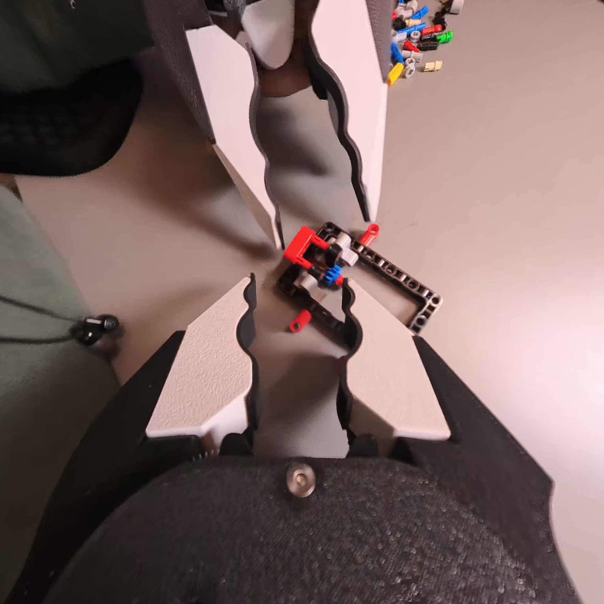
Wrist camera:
The depth gap between the blue gear near <332, 273> and the farther point at <165, 190> is 5.0 cm.
Looking at the point at <229, 24> and the point at <299, 176>, what sits nearer the lens is the point at <229, 24>.
Along the camera's viewing axis, the point at <247, 587> is 3.8 cm out.
The point at <85, 408> has a depth from the camera of 14.4 cm.
The point at <165, 190> and the blue gear near <332, 273> sit about 15.5 cm from each other.
The estimated distance from the point at <46, 37> to the point at <299, 176> is 18.9 cm.
